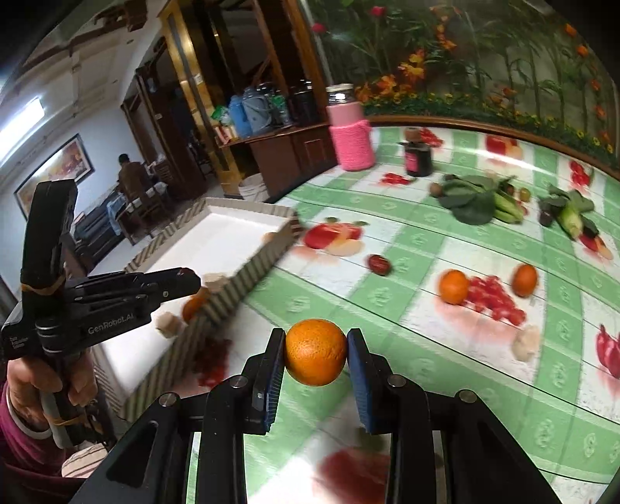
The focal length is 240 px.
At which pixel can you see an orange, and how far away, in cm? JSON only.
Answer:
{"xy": [315, 352], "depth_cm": 10.5}

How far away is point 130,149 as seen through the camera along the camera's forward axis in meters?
3.172

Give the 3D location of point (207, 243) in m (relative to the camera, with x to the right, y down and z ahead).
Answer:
(-0.168, -0.053, 0.359)

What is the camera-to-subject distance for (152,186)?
253.6 cm

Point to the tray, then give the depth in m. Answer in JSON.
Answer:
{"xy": [240, 233], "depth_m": 0.359}

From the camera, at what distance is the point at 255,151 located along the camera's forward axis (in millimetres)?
1529

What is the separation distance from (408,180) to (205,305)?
1.243 feet

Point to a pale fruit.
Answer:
[525, 342]

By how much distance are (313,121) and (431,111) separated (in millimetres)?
704

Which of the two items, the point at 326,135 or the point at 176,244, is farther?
the point at 326,135

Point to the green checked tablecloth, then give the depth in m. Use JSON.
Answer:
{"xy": [426, 349], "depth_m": 0.170}

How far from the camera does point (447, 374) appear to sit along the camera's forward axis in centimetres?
15.0

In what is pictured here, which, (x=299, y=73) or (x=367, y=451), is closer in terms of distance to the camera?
(x=367, y=451)

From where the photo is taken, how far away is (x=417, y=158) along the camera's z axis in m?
0.360

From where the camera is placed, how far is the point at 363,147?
423 mm

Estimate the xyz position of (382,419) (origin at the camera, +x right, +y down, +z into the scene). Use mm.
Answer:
(23, 46, 65)

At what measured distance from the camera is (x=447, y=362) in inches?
6.15

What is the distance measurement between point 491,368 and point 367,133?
0.450 meters

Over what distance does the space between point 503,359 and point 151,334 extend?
37.7 cm

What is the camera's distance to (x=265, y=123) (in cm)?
133.6
